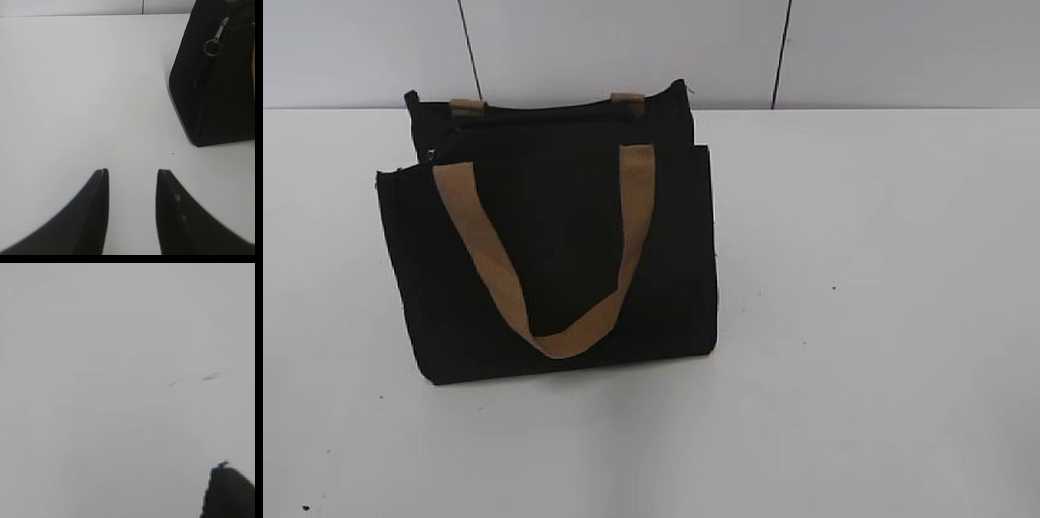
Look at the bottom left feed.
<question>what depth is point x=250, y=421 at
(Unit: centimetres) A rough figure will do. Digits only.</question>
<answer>39</answer>
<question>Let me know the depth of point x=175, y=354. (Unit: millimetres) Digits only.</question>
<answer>420</answer>
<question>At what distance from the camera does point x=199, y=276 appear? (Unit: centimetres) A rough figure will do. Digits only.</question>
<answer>47</answer>
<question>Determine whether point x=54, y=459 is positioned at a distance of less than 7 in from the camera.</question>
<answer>No.</answer>
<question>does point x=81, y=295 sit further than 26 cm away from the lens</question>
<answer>Yes.</answer>
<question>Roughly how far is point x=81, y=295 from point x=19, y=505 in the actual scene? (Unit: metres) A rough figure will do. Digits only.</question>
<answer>0.19</answer>
